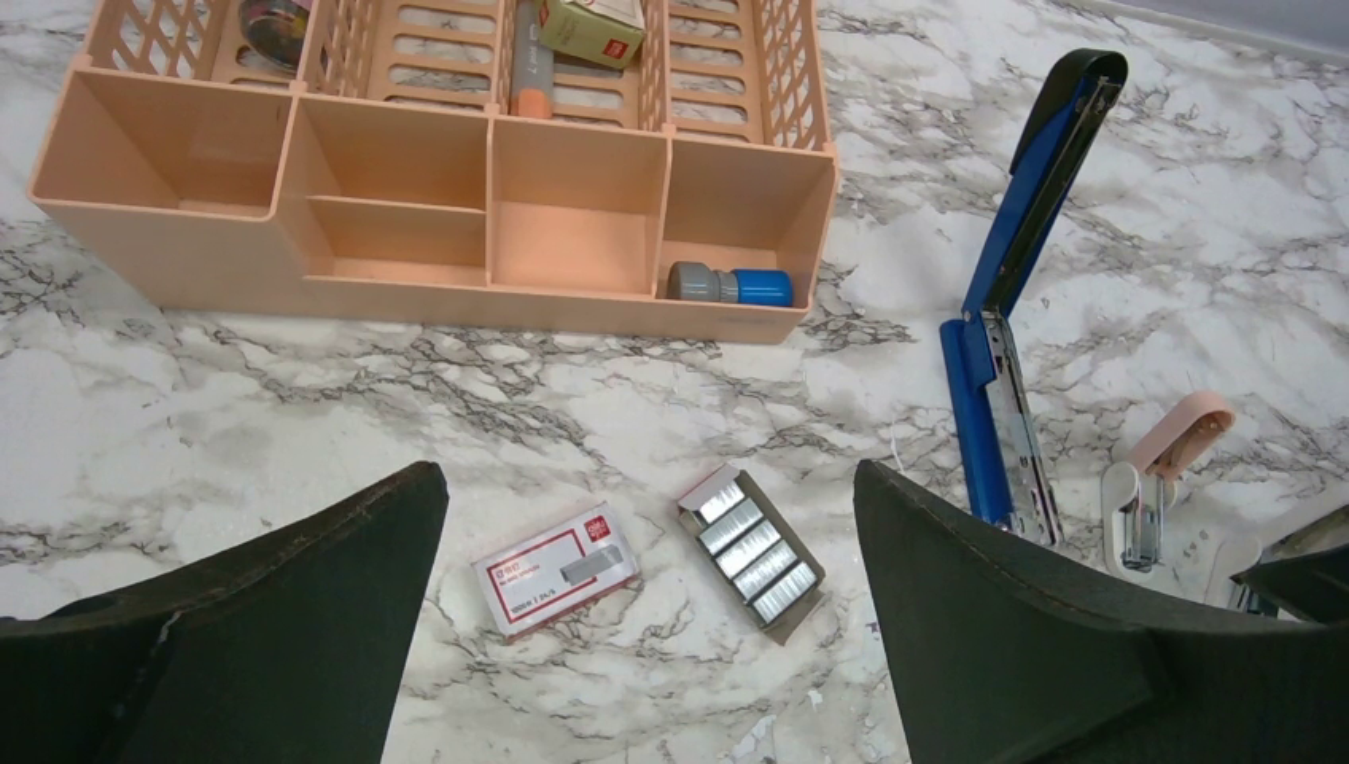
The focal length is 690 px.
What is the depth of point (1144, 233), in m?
0.484
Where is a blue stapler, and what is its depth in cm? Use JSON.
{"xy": [1079, 94], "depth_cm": 32.1}
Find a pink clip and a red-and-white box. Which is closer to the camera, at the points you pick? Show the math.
Pink clip: pixel (1201, 417), depth ≈ 36.1 cm
Red-and-white box: pixel (568, 564), depth ≈ 31.5 cm
Comparison: 31.5 < 36.1
Closer: red-and-white box
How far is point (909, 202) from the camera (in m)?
0.449
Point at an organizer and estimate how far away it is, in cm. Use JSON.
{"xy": [226, 136], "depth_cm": 31.3}
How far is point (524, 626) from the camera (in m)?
0.303
